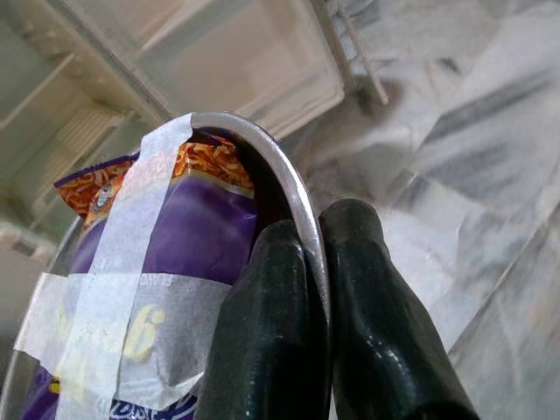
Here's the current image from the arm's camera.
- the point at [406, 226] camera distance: 84.7 cm
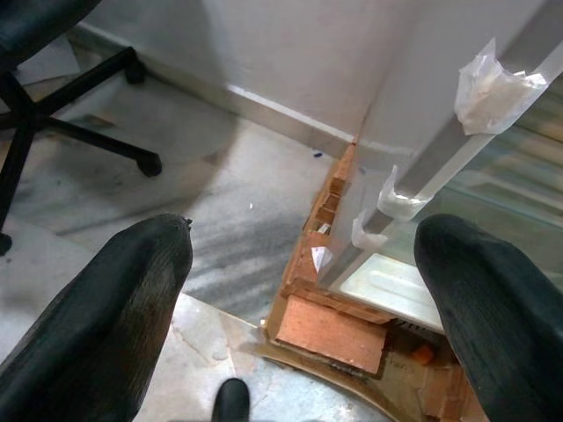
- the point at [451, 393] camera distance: 61.8 cm
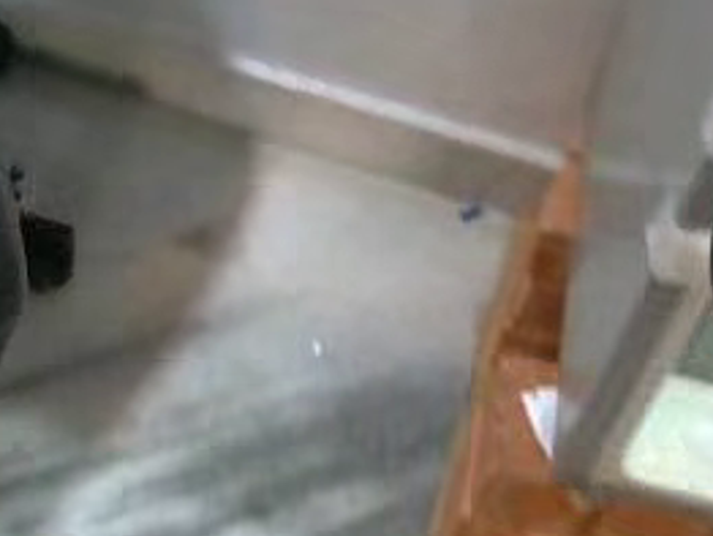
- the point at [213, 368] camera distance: 95.1 cm
